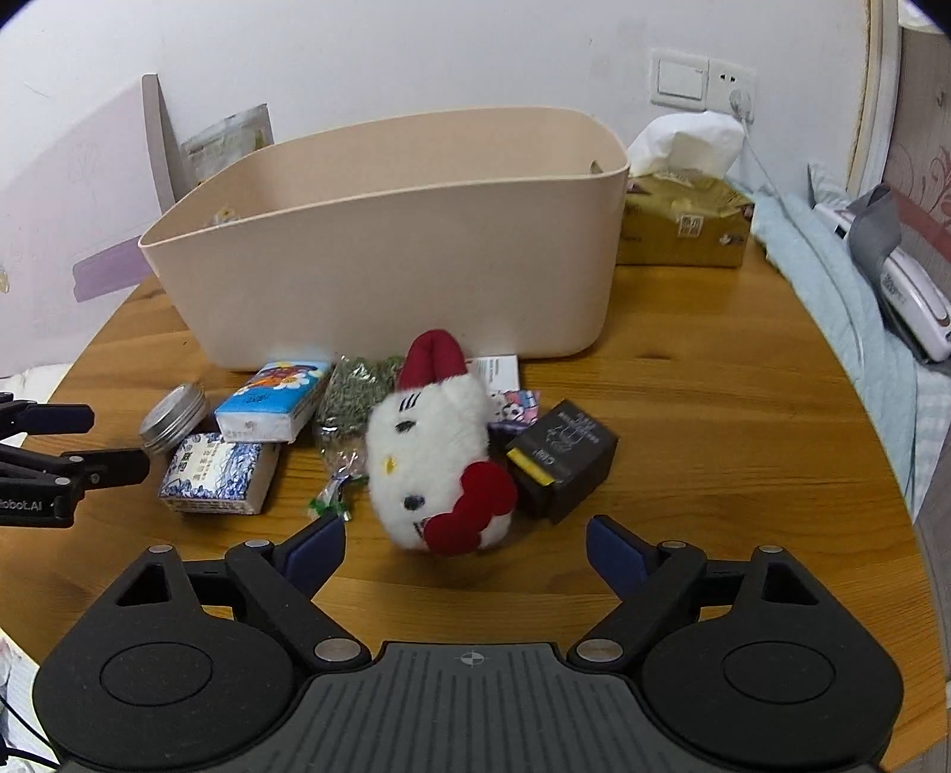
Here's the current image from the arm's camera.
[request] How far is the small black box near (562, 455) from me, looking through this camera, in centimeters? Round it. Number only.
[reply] 18
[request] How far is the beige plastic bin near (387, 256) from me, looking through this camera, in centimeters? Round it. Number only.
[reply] 19
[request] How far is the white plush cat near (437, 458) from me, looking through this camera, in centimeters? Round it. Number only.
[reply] 16
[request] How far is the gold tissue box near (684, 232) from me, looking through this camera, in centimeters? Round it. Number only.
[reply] 29
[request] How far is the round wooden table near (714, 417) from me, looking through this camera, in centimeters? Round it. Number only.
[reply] 22
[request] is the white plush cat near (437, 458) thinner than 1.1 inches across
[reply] No
